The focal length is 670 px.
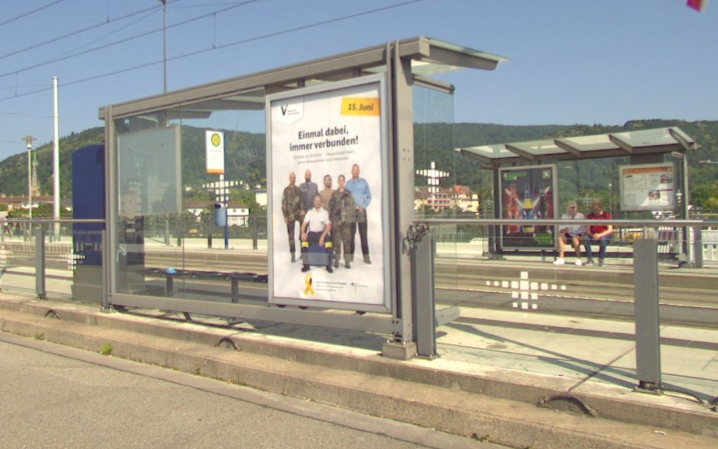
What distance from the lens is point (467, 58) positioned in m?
5.91

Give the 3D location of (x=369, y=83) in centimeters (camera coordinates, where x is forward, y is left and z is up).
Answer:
(538, -7, 109)

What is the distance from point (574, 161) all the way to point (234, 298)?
9233mm

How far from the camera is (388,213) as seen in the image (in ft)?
17.1

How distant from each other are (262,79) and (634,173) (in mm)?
10741

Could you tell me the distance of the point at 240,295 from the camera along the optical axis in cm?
875

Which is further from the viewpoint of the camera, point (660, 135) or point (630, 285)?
point (660, 135)

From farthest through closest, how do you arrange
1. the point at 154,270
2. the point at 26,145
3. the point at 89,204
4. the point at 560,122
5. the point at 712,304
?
the point at 26,145, the point at 560,122, the point at 712,304, the point at 89,204, the point at 154,270

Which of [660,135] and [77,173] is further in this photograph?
[660,135]

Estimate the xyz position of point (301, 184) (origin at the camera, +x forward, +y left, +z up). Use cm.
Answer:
(573, 50, 33)

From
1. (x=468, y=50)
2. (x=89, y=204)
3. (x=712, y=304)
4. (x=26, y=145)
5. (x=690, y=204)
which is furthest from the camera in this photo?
(x=26, y=145)

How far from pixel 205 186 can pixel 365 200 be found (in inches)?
69.8

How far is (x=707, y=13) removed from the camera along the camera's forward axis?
4246 mm

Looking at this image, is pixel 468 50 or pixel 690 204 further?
pixel 690 204

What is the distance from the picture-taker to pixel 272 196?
592cm

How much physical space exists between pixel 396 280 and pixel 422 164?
36.1 inches

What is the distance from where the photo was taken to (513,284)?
480cm

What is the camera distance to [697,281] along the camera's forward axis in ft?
38.6

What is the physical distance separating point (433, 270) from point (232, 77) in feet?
8.65

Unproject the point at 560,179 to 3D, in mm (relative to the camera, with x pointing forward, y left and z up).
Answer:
(15414, -4366, 971)

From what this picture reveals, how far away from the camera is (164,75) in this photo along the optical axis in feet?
108

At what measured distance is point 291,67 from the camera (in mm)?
5790

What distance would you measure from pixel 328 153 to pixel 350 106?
1.43 ft
